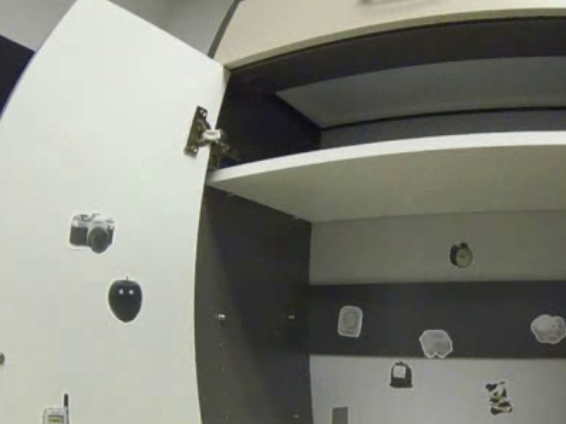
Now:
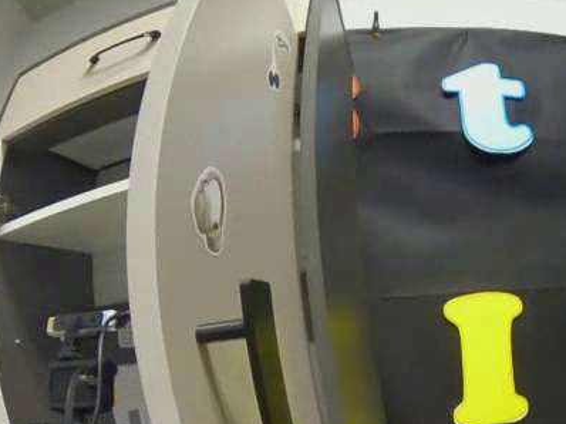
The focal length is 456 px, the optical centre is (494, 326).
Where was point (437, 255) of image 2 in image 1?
out of view
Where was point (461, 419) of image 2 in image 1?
out of view
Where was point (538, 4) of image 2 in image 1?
out of view
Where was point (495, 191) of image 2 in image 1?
out of view
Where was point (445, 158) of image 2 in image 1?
out of view
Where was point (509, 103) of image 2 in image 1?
out of view
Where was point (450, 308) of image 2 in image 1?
out of view
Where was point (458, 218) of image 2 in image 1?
out of view
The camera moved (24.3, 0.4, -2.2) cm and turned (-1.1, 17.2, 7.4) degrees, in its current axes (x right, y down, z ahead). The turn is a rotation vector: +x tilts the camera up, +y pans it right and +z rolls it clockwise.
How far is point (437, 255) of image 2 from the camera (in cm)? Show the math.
Match in image 1: out of view, so can't triangulate
Depth by eye ≈ 94.3 cm
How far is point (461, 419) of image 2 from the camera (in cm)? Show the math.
Match in image 1: out of view, so can't triangulate
Depth by eye ≈ 96.9 cm
